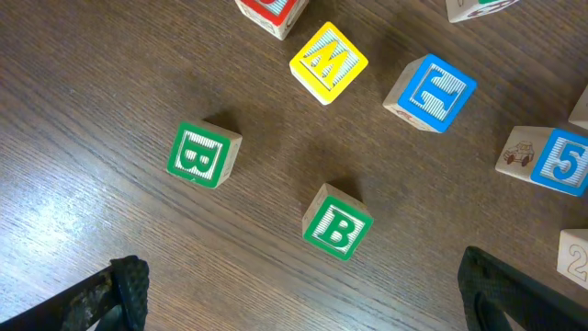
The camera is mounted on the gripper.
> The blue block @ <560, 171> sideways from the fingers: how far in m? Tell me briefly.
Probably 0.142 meters right.
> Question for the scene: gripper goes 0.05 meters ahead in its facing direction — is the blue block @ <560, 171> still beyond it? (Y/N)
Y
